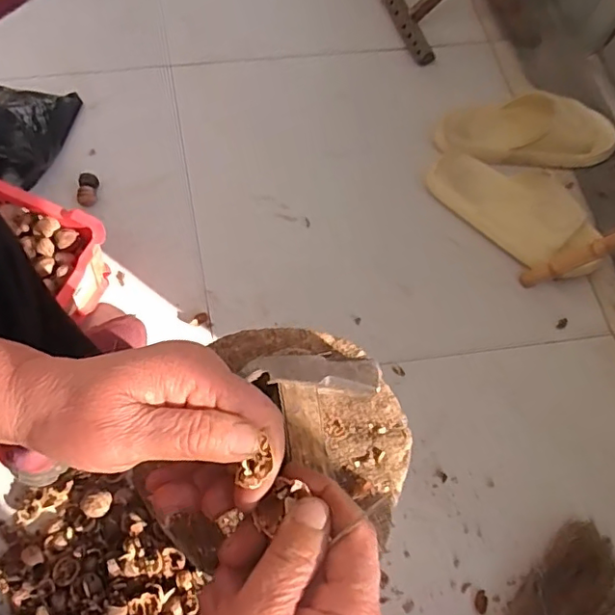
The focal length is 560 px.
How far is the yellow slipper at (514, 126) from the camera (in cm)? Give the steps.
Edge pixels: (437, 124), (614, 137)
True size parallel to the image plane ≈ 30.1 cm
Size in the image = √((614 − 437)² + (137 − 124)²) = 177 px
Distance = focal length × true size ÷ size in the image = 560 × 30.1 ÷ 177 = 95.2 cm
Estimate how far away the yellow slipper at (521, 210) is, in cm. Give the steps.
Edge pixels: (441, 152), (566, 249)
True size parallel to the image plane ≈ 24.6 cm
Size in the image = √((566 − 441)² + (249 − 152)²) = 158 px
Distance = focal length × true size ÷ size in the image = 560 × 24.6 ÷ 158 = 87.2 cm
